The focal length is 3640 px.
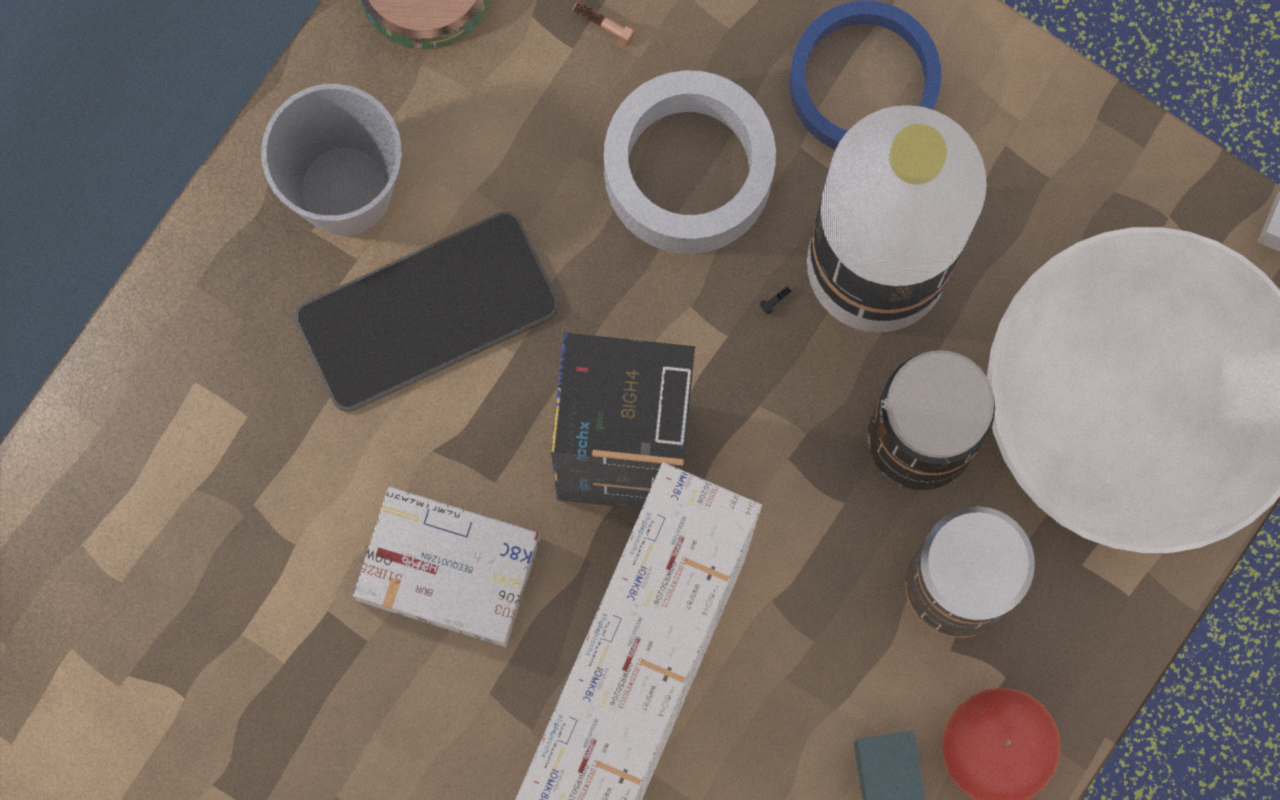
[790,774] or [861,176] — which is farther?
[790,774]

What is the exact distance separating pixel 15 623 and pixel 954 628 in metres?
0.570

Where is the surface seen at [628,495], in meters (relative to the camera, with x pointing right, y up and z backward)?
(-0.007, -0.057, -2.172)

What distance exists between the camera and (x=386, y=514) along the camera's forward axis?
220.1 cm

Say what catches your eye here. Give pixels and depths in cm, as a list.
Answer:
- cup (333, 157): 225.9 cm

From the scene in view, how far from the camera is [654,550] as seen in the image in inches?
76.63

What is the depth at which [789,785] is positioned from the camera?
86.81 inches

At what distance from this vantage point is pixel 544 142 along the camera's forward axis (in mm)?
2266

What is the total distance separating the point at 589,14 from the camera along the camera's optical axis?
2.269m

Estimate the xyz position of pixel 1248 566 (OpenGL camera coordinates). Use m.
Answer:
(0.525, -0.144, -3.138)

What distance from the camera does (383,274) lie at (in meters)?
2.244

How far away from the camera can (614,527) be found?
222.9 cm

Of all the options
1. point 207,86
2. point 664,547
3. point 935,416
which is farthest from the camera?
point 207,86

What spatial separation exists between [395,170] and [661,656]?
15.01 inches

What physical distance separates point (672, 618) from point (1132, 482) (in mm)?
410

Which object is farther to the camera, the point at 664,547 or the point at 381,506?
the point at 381,506

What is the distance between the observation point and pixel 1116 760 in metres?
3.112

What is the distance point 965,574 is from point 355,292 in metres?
0.424
